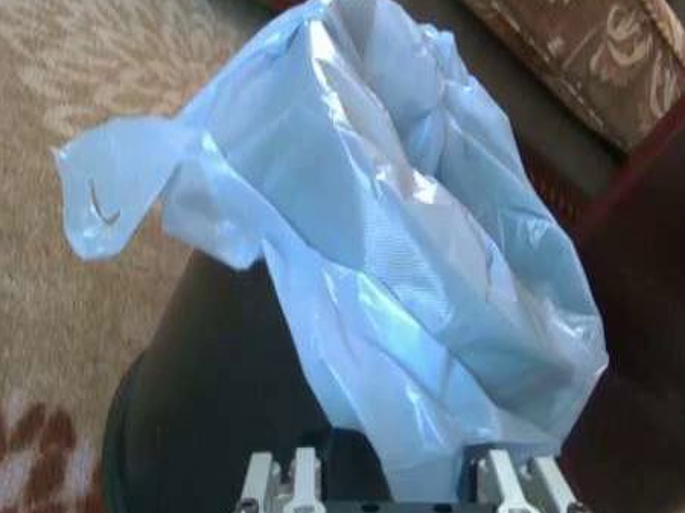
What depth does the camera see the small black trash bin at pixel column 204, row 414 at? Use a full sentence.

From the lens, the small black trash bin at pixel column 204, row 414 is about 281 millimetres away.

The surface at column 90, row 5 closer than the surface at column 501, row 32? Return a boolean.

true

Taking the light blue garbage bag at pixel column 408, row 232 as the closer one, how much farther is the surface at column 527, row 35? Use a full sentence.

The depth gap between the light blue garbage bag at pixel column 408, row 232 and the farther surface at column 527, row 35 is 611 millimetres.

Are the camera and the surface at column 480, row 142 less than 200 millimetres apart? Return a boolean.

false

For my depth test, please say which of the surface at column 445, row 493 and the surface at column 171, row 341 is the farther object. Use a full sentence.

Of the pair the surface at column 445, row 493 and the surface at column 171, row 341, the one farther out is the surface at column 171, row 341.

Does the surface at column 595, row 130 lie beyond 400 millimetres of the camera? Return a boolean.

true

How far off is the small black trash bin at pixel column 204, row 414 from the surface at column 90, row 5? Use a full sentence.

The distance from the surface at column 90, row 5 to the small black trash bin at pixel column 204, row 414 is 508 millimetres.

